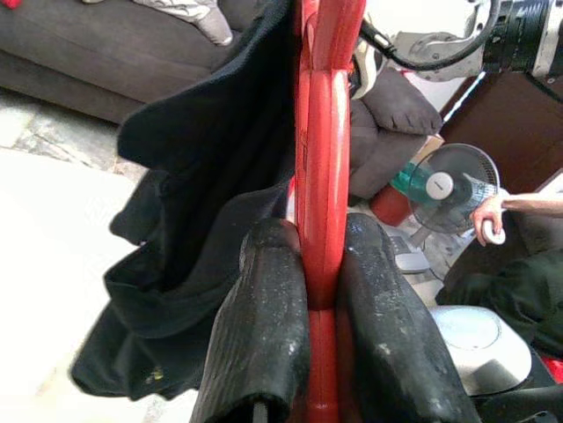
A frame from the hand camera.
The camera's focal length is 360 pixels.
Point (334, 145) lies at roughly 7.0 cm from the camera.
Point (496, 348) appears at a camera distance of 31.1 cm.
A string stretched from point (486, 30) to point (330, 189) would measure 27.1 cm.
The camera sees point (486, 30) at a depth of 26.2 cm.
The distance between the lens and point (283, 255) is 7.1 cm.
